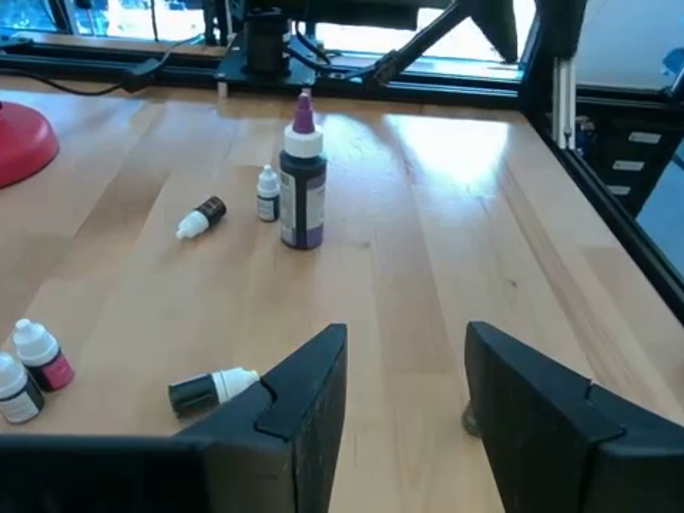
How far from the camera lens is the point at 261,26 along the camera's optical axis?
564 millimetres

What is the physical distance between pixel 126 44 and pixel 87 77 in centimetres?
10.9

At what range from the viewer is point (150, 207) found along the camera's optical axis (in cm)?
40.1

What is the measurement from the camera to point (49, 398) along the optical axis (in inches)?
10.09

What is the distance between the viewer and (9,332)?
28.9cm

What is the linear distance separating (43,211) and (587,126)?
67.5 cm

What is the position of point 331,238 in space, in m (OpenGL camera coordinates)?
(-0.009, 0.015, -0.388)

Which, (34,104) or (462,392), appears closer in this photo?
(462,392)

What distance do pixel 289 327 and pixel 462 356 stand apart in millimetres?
116

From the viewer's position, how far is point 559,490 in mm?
61

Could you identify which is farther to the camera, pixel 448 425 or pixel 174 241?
pixel 174 241

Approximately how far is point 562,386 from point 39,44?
2.577 feet

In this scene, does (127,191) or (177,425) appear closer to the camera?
(177,425)

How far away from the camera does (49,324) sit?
29.6 centimetres

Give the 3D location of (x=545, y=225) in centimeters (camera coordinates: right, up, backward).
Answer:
(19.1, 2.9, -42.9)

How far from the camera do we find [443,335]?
31.5cm

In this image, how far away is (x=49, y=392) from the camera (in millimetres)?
259
